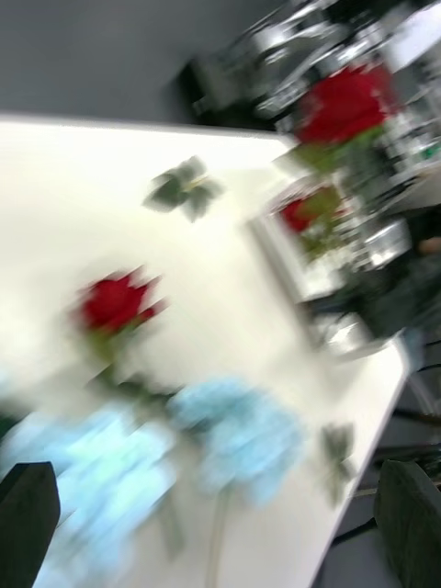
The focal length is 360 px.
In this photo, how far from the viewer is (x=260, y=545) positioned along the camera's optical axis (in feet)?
1.516

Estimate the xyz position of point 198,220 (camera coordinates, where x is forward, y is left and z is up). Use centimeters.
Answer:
(62.9, 3.4, 12.9)

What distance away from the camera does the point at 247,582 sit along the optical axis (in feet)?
1.413

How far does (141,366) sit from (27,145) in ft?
1.034

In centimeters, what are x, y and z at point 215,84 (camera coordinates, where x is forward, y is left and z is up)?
(215.5, 1.9, 126.2)

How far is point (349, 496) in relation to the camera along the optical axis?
2.040ft

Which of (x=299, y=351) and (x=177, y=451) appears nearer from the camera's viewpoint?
(x=177, y=451)

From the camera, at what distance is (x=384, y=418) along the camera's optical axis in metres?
0.808

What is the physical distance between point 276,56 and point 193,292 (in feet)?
5.687

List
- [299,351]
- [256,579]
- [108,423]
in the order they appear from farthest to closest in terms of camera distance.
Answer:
[299,351] → [256,579] → [108,423]

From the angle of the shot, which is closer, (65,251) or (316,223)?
(65,251)

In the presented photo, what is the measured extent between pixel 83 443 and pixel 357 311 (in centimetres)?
34.3

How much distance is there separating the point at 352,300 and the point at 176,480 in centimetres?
30.5

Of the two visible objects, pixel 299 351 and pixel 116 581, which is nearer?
pixel 116 581

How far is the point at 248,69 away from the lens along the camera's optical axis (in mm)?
1929

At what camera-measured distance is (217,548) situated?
42.1 cm

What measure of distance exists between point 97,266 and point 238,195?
389 millimetres

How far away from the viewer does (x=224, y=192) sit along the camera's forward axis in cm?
71.5

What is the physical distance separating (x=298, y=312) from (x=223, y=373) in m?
0.262

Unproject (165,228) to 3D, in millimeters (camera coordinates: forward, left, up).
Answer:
(566, 83, 103)

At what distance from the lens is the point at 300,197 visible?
2.478 feet

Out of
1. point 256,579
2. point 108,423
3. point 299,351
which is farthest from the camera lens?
point 299,351

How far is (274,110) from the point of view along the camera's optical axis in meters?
2.158
